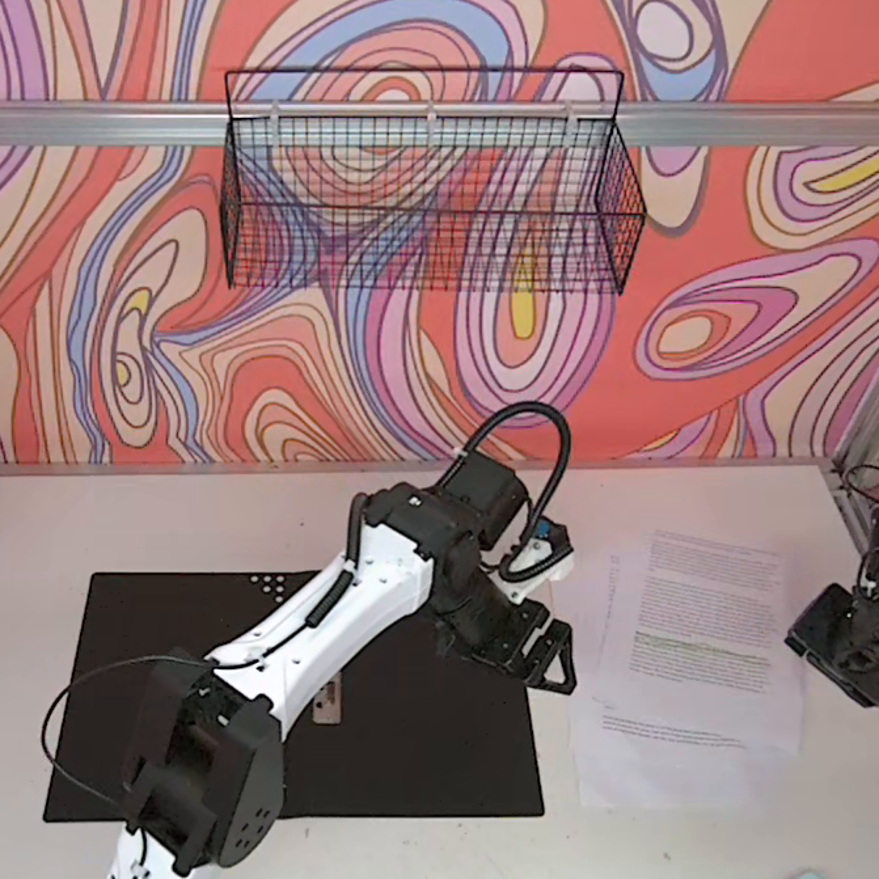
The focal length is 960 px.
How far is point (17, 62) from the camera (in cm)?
90.1
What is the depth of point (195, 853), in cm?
61.1
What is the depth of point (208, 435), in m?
1.239
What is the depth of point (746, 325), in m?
1.139
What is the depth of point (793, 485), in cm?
125.1
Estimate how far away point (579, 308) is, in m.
1.120
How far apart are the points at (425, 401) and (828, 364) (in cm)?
49.6
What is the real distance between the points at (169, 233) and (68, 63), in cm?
18.9
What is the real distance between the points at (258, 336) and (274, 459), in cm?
18.8
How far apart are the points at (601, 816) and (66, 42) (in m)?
0.892
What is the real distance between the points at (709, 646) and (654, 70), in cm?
59.3
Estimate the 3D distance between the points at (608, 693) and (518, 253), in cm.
49.0
